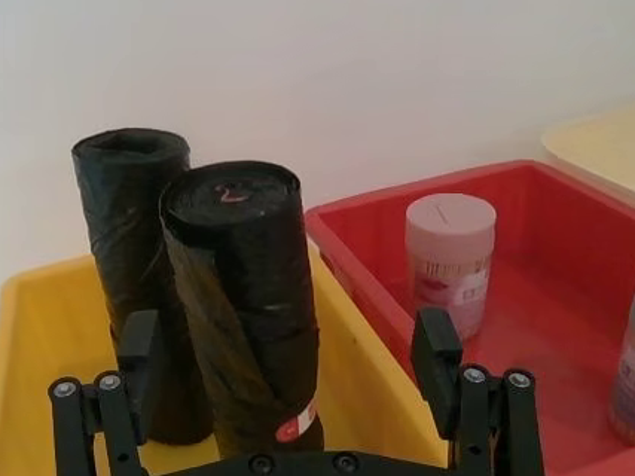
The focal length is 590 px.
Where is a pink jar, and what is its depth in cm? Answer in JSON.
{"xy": [452, 228], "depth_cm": 31.7}
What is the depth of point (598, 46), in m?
0.48
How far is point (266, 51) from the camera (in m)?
0.41
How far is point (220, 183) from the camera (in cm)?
19.0
